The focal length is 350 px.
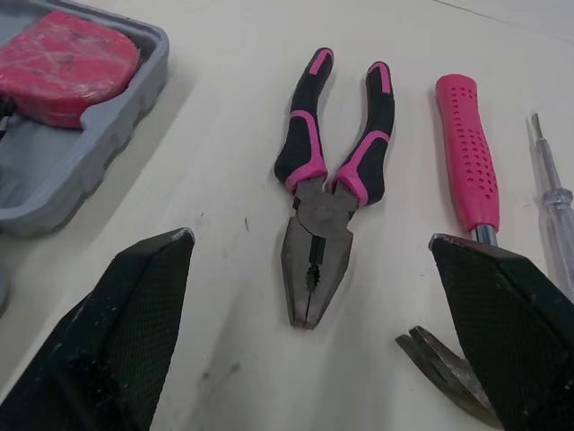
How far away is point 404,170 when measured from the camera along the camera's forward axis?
0.188 metres

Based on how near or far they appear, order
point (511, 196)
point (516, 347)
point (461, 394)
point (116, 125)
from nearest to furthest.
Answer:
point (516, 347) → point (461, 394) → point (116, 125) → point (511, 196)

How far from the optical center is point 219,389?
12.2 centimetres

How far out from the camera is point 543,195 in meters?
0.188

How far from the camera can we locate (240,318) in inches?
5.34

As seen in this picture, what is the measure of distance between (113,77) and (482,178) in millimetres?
179

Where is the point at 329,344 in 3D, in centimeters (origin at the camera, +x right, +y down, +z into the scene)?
(1.6, 4.8, 13.6)

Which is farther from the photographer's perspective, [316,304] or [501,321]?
[316,304]

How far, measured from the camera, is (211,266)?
0.145 m

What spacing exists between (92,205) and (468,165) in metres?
0.178

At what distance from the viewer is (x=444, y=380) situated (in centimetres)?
12.5

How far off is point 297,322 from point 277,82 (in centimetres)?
14.0

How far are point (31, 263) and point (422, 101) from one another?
0.723 feet

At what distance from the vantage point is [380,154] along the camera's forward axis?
0.169 metres

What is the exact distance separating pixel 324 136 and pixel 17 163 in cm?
14.2

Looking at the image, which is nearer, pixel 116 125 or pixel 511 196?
pixel 116 125

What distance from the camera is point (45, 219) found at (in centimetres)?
12.6

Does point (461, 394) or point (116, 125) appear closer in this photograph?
point (461, 394)

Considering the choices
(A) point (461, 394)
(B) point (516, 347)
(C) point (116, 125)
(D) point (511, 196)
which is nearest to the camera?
(B) point (516, 347)

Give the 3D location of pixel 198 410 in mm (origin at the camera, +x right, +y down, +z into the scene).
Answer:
(-30, 65, 118)

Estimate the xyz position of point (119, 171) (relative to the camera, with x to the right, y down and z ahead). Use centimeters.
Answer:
(-7.7, -2.2, 16.0)

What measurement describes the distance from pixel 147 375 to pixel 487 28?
1.094 ft

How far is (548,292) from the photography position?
0.214ft
